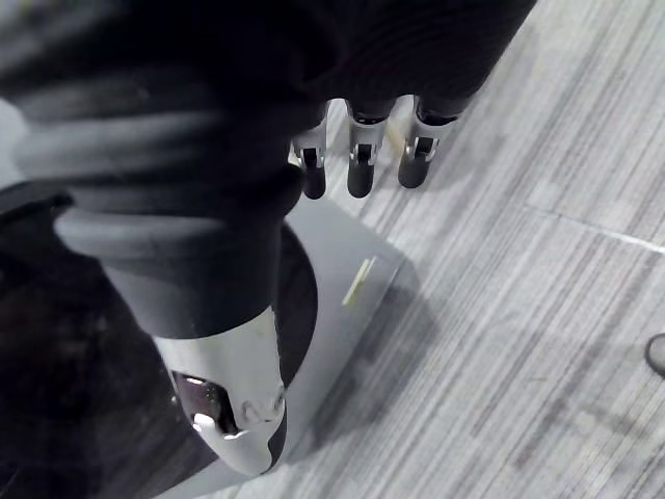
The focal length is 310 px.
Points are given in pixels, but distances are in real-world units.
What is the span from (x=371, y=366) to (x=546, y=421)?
295mm

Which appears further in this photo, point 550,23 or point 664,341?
point 550,23

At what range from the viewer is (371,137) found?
13.0 cm

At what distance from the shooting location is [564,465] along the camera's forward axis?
0.445 meters

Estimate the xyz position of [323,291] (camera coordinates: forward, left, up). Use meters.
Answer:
(0.504, -0.001, -0.047)

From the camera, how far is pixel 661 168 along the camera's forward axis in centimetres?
46.5

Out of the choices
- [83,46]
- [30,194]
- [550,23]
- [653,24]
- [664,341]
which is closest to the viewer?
[83,46]

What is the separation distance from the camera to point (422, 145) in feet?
0.442

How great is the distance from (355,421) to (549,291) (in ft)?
1.392

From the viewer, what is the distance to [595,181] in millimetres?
510

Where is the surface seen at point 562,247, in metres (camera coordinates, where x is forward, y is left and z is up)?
(0.512, -0.390, 0.023)

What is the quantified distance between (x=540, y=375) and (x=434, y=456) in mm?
220

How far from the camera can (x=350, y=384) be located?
2.174 feet

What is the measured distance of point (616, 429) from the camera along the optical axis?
0.425 m

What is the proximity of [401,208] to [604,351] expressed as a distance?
1.392ft

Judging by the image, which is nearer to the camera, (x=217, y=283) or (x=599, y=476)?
(x=217, y=283)

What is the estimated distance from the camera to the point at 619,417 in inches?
16.78

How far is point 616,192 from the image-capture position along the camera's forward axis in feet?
1.608

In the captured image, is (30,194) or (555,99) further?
(555,99)

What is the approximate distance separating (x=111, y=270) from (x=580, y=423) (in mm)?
613

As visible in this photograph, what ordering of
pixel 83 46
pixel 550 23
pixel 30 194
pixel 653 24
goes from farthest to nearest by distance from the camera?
pixel 550 23
pixel 653 24
pixel 30 194
pixel 83 46

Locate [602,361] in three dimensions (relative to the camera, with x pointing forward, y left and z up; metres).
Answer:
(0.452, -0.403, -0.143)

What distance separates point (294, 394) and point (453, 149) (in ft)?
1.948
